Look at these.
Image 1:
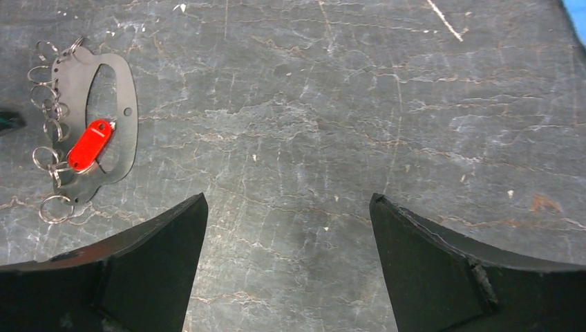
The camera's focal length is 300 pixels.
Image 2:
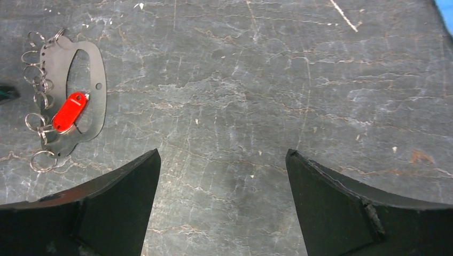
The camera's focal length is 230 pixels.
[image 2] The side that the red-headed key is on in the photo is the left.
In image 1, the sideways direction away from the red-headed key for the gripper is right.
